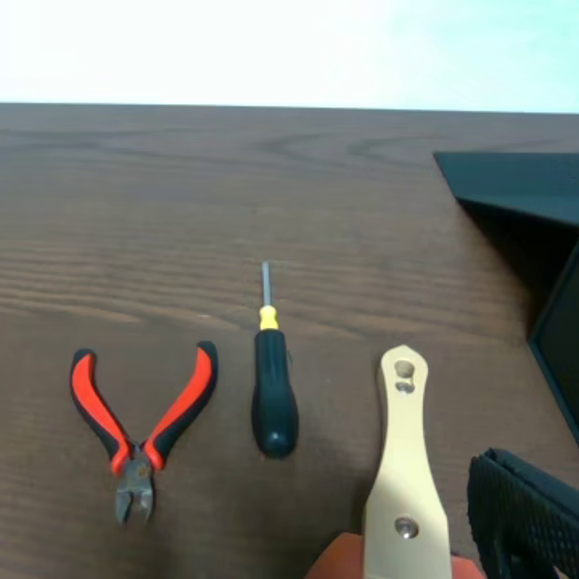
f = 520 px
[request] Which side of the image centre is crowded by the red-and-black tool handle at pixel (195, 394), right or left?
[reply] left
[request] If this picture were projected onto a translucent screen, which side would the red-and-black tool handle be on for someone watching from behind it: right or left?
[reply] right
